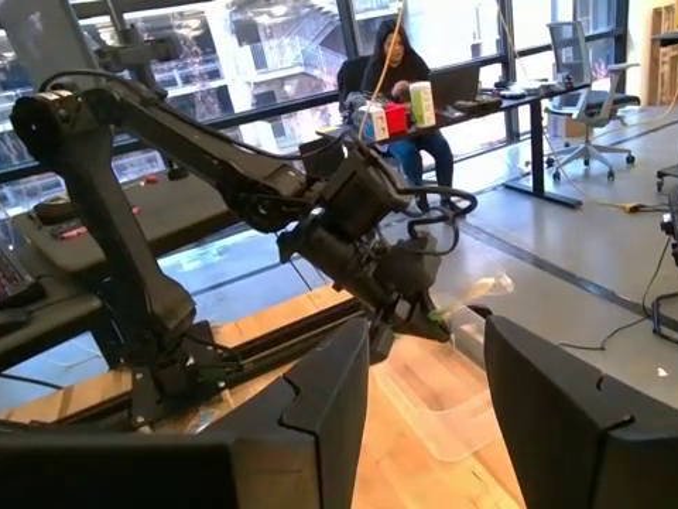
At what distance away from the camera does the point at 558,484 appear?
6.7 cm

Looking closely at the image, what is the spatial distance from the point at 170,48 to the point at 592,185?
302.3 cm

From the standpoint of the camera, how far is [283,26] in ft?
11.268

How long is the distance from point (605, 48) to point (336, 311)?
16.989ft

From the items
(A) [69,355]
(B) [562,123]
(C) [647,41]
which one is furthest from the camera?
(C) [647,41]

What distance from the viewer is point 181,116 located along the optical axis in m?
0.489

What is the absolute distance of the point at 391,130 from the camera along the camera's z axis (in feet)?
7.705

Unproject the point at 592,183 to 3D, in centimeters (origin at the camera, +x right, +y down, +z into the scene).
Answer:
(190.1, -53.6, 322.0)

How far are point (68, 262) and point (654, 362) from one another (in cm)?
187.7

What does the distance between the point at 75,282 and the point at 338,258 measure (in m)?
0.711

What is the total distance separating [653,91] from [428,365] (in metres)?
5.547

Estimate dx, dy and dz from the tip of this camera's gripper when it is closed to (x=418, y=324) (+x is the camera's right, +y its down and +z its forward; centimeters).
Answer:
(6.7, 5.9, 39.2)

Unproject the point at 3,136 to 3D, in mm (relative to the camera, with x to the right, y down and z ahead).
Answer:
(-2132, -756, 3150)

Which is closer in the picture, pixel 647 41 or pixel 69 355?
pixel 69 355

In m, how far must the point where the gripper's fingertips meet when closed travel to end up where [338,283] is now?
0.384

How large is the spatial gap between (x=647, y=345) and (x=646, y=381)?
0.211 metres

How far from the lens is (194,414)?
2.083 ft

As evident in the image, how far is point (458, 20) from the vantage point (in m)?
3.798

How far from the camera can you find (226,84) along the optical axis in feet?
11.440

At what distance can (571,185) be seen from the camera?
3.254 meters

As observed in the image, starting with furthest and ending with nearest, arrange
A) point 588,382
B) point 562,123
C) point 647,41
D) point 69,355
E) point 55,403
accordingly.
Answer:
point 647,41
point 562,123
point 69,355
point 55,403
point 588,382

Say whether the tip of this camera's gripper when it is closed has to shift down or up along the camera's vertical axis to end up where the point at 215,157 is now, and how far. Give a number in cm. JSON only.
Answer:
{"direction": "up", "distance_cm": 11.5}

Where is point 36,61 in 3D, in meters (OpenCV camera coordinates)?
(-0.674, -0.432, 1.093)

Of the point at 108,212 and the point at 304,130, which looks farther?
the point at 304,130

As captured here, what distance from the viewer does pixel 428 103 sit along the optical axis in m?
2.344

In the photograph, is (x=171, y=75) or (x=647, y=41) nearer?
(x=171, y=75)

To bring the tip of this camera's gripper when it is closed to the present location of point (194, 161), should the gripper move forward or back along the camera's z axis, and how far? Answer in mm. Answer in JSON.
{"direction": "forward", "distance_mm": 374}
